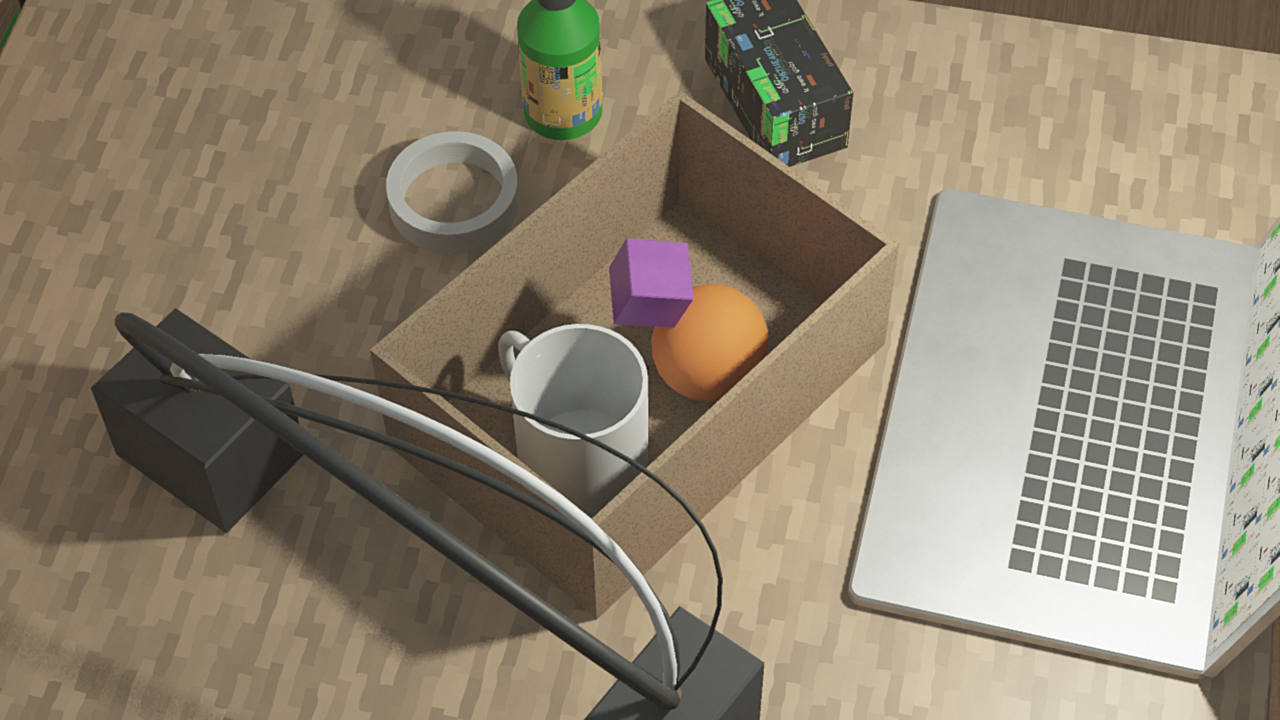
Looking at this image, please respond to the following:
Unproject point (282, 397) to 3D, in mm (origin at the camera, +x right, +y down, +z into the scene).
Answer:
(-237, 25, 1505)

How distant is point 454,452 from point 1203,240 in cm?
57.9

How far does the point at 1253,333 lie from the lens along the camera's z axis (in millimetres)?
1592

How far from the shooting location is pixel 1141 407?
1577mm

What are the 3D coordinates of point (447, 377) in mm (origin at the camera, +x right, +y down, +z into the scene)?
(-134, 12, 1574)

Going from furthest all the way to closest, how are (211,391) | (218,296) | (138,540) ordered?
(218,296), (138,540), (211,391)

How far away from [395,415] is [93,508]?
398mm

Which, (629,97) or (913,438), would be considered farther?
(629,97)

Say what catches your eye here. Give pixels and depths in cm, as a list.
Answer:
- cube [650,283]: 150.1 cm
- laptop [1083,439]: 156.4 cm

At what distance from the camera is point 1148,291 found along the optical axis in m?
1.632

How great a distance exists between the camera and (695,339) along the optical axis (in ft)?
5.032

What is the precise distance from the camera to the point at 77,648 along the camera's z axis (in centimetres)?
149.5

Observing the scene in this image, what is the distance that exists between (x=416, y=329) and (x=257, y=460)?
0.142 meters

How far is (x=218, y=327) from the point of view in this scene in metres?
1.637

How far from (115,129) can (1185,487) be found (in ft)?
2.760

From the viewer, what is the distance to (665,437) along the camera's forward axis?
5.178ft

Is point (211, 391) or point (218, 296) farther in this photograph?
point (218, 296)

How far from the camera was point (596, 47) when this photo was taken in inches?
65.75
